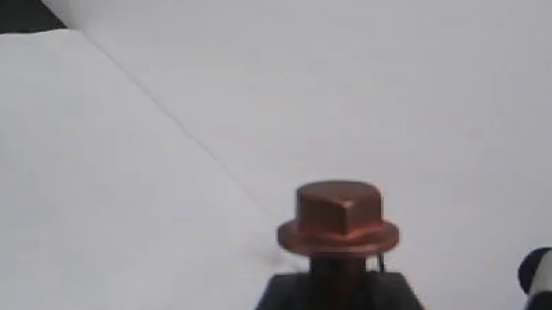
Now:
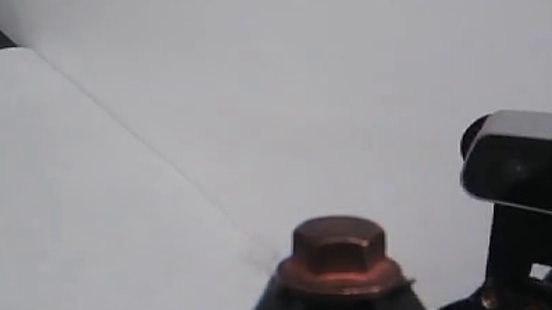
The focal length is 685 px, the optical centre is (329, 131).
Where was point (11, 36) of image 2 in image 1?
[61, 17]
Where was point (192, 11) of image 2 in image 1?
[249, 3]
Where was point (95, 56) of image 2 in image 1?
[145, 43]
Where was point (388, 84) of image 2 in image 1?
[453, 94]
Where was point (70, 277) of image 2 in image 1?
[105, 279]
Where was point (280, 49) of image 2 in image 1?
[339, 49]
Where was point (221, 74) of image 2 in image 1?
[275, 71]
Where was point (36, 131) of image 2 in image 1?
[81, 120]
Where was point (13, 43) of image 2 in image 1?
[62, 25]
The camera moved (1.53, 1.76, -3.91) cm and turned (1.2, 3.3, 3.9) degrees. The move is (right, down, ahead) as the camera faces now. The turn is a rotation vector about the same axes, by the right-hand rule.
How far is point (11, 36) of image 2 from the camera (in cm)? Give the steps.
Match in image 1: (61, 17)
Lens distortion: small
Without the rotation = (61, 17) rotated by (-1.2, -3.3, -3.9) degrees = (8, 49)
Parallax in y = 49 − 36 = 13 px
Pixels from centre = 49 − 131 = -82 px
Depth = (focal length × move down − pixels from centre × move ahead) / parallax = (685 × 1.76 − (-82) × (-3.91)) / 13 = (1205.6 − 320.62) / 13 = 884.98 / 13 = 68.1 cm
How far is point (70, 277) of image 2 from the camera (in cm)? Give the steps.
Match in image 1: (105, 279)
Lens distortion: small
Without the rotation = (105, 279) rotated by (-1.2, -3.3, -3.9) degrees = (71, 314)
Parallax in y = 314 − 277 = 37 px
Pixels from centre = 314 − 131 = 183 px
Depth = (focal length × move down − pixels from centre × move ahead) / parallax = (685 × 1.76 − 183 × (-3.91)) / 37 = (1205.6 − (-715.53)) / 37 = 1921.13 / 37 = 51.9 cm
